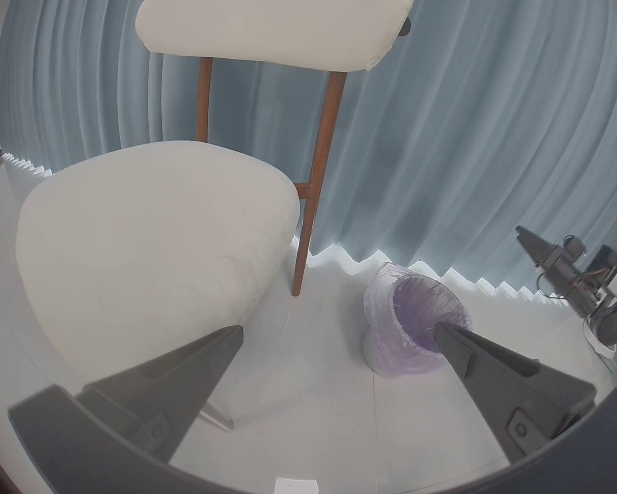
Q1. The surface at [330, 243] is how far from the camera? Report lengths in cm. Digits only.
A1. 85.3

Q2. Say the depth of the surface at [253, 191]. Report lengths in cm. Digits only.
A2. 27.5

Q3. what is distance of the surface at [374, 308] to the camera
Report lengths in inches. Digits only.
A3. 18.1

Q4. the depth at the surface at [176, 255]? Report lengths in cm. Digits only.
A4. 17.0

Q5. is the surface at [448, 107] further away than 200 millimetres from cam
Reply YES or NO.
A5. YES.

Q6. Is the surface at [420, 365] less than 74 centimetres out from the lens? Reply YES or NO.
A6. YES.

